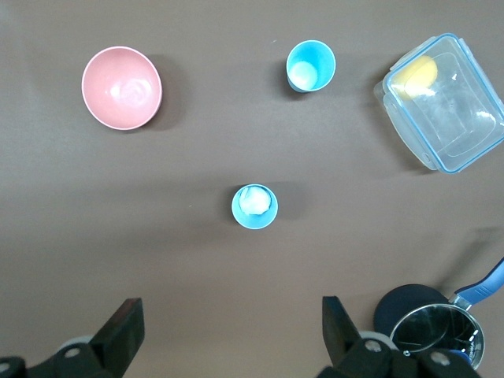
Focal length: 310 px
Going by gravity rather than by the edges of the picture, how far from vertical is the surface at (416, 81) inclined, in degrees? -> 81°.
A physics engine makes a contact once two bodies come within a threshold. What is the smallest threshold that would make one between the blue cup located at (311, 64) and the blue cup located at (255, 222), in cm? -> 17 centimeters.
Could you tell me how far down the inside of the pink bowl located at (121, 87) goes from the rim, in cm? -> 4 centimeters.
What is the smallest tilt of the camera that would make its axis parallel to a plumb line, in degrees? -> 9°.
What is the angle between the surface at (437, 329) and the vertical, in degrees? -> 84°.
